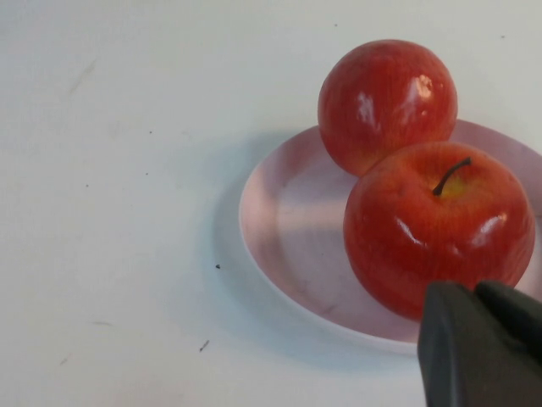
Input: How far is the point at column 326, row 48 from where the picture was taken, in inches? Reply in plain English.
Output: I'd say 19in.
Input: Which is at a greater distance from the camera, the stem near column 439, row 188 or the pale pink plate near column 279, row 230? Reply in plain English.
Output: I'd go with the pale pink plate.
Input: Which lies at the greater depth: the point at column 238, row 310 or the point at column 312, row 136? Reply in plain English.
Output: The point at column 312, row 136 lies farther out.
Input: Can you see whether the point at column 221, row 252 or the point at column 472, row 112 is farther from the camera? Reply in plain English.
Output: The point at column 472, row 112, it's more distant.
